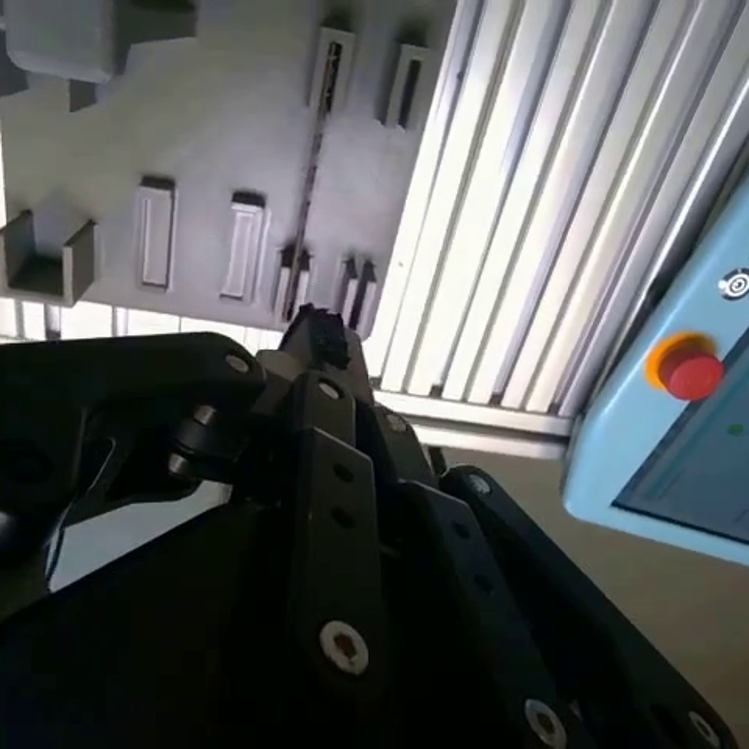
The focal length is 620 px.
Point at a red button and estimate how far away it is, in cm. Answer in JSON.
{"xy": [692, 373], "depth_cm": 32.6}
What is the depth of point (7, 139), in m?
0.305
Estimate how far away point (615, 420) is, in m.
0.364
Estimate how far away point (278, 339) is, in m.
0.372
